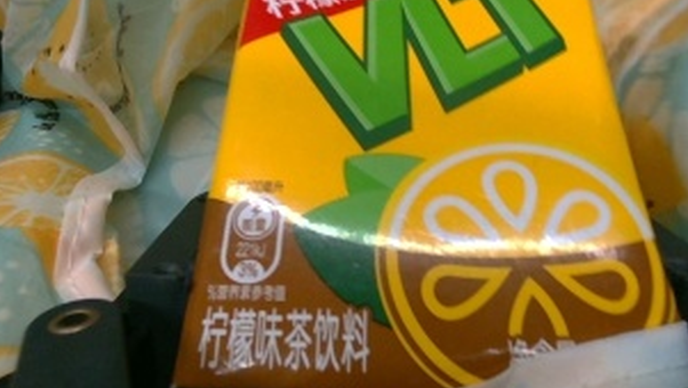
the carton at (424, 142) z-depth (cm)	7
depth gap the point at (21, 170) vs the point at (323, 211) (cm)	5
depth at the point at (362, 92) (cm)	7
the point at (510, 55) distance from viewpoint (cm)	7
measured depth of the point at (305, 90) (cm)	7
the point at (392, 181) z-depth (cm)	6
